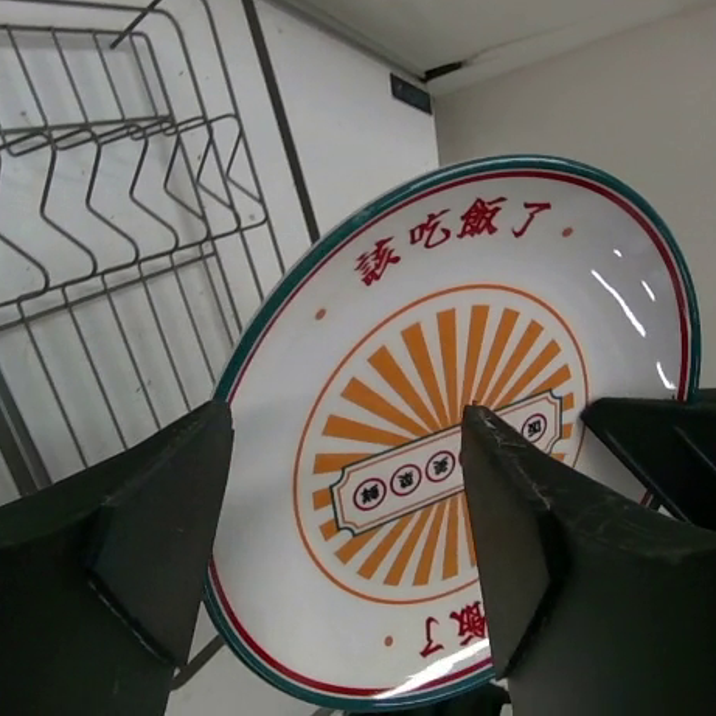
Question: Teleop check — nudging the hand 50 cm forward, would it still be short of the dish rack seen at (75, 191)? (Y/N)
Answer: N

Question: In this picture, the dish rack is left of the gripper or right? Answer in a sentence.
Answer: Aligning the TCP with the dish rack requires a shift to the left.

Question: My fingers vs the plate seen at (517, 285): how far apart, left to right? Answer in a sentence.
Answer: The left/right gap between the gripper fingers and the plate measures 5.5 cm to the right.

Question: what's the forward distance to the plate from the fingertips along the gripper's axis
Answer in a sentence.
Answer: Looking down the gripper's axis, the fingertips are behind the plate by 6.2 cm.

